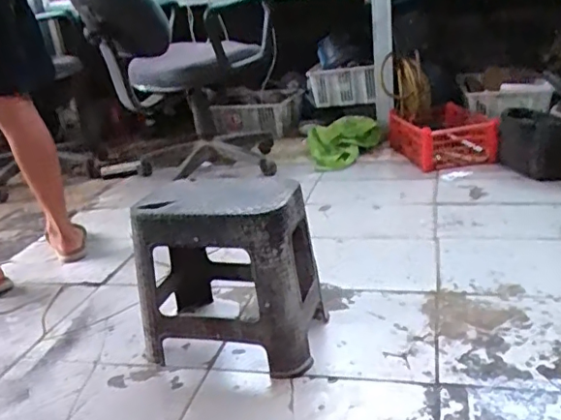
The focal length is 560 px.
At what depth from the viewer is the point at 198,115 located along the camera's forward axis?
226.2 centimetres

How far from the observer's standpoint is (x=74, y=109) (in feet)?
8.05

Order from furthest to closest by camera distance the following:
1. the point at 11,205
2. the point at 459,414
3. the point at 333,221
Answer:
1. the point at 11,205
2. the point at 333,221
3. the point at 459,414

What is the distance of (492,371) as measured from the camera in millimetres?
920

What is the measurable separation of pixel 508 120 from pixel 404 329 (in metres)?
0.93

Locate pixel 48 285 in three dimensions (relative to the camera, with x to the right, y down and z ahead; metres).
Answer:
(-0.569, 0.187, 1.399)

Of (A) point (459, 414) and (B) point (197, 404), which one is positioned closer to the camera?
(A) point (459, 414)

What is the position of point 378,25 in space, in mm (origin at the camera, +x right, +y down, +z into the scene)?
(399, -751, 2271)

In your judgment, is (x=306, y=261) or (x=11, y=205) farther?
(x=11, y=205)

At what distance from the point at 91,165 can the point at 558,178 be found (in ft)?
5.49

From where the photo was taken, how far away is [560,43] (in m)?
2.40

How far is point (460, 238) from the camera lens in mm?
1391

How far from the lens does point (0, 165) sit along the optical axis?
220.2cm

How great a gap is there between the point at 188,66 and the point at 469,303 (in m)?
1.20

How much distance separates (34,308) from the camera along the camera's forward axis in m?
1.31

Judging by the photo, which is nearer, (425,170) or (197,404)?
(197,404)

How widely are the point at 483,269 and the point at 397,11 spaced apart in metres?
1.47

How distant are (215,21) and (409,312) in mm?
1305

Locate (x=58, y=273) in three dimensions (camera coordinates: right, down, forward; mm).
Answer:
(-566, 162, 1452)

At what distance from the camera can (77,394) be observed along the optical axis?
980mm

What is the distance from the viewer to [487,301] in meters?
1.11

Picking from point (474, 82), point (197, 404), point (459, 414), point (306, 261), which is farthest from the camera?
point (474, 82)

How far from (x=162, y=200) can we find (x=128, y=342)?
12.42 inches
